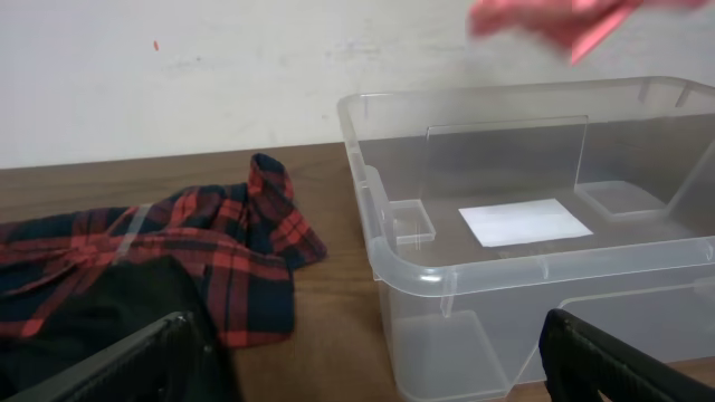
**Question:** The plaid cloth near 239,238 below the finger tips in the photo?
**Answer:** no

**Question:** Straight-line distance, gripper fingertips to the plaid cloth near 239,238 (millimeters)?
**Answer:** 266 mm

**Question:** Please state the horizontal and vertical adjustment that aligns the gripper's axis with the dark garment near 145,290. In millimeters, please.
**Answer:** left: 150 mm / down: 95 mm

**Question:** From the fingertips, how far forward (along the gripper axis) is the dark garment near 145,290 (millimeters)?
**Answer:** 128 mm

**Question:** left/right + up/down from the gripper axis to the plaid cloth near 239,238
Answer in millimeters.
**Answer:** left: 112 mm / down: 106 mm

